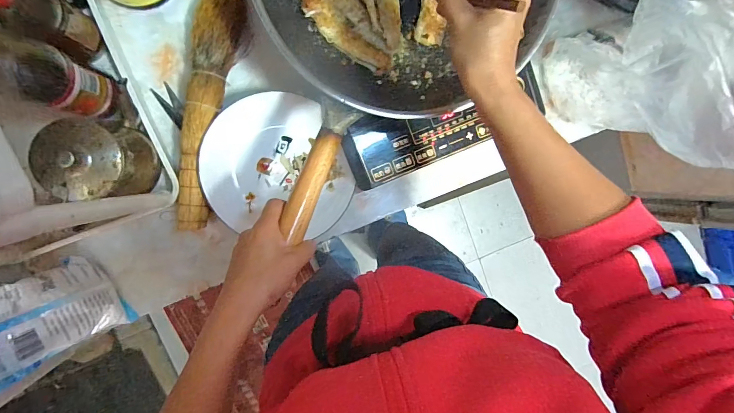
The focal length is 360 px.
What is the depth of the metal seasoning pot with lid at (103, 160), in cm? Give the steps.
Endpoints: (28, 163), (157, 153)
Real span ~ 14.0 cm
Span in pixels = sqrt((157 - 28)**2 + (163 - 153)**2) = 129 px
Distance from the camera = focal length * real span / span in pixels = 360 * 14.0 / 129 = 39.1 cm
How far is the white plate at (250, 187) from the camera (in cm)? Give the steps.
Endpoints: (199, 178), (354, 178)
Real span ~ 20.2 cm
Span in pixels = 354 - 199 = 155 px
Distance from the camera = focal length * real span / span in pixels = 360 * 20.2 / 155 = 46.9 cm
